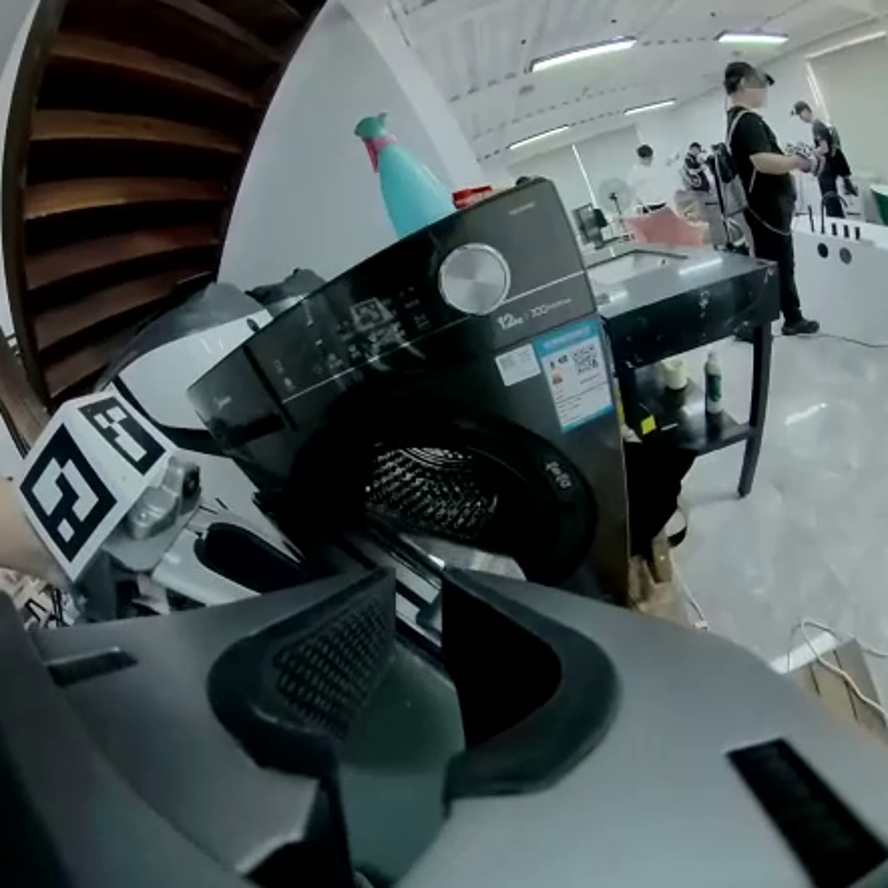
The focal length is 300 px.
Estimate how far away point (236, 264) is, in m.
1.608
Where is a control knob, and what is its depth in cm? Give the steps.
Location: (473, 276)
Edge pixels: (438, 279), (511, 279)
Span in pixels = 511 - 438 = 73 px
Real span: about 6.4 cm
Depth = focal length * real span / span in pixels = 300 * 6.4 / 73 = 26.3 cm
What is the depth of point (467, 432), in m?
0.352
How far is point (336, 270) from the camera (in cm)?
161.1
